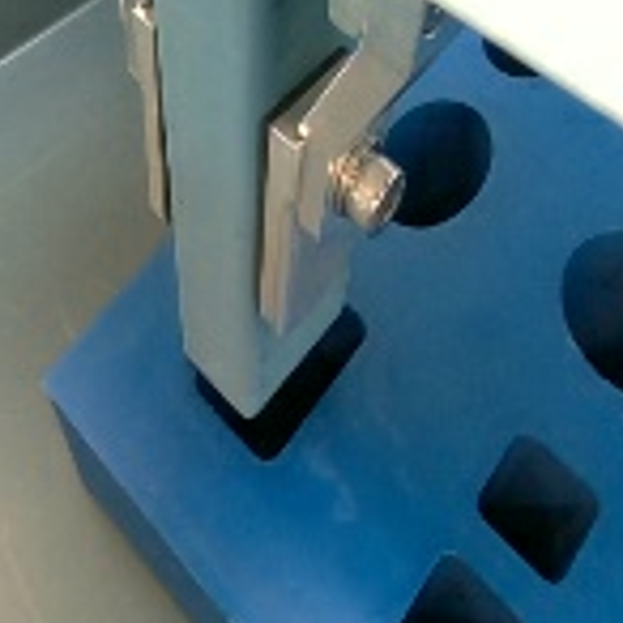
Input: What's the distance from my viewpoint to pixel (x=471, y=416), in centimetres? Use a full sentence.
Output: The distance between the lens and pixel (x=471, y=416) is 17.8 centimetres.
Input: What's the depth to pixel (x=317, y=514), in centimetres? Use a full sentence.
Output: By my estimate, pixel (x=317, y=514) is 16.3 centimetres from the camera.
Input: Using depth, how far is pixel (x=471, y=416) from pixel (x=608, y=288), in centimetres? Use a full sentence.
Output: A straight line from pixel (x=471, y=416) to pixel (x=608, y=288) would be 7.2 centimetres long.
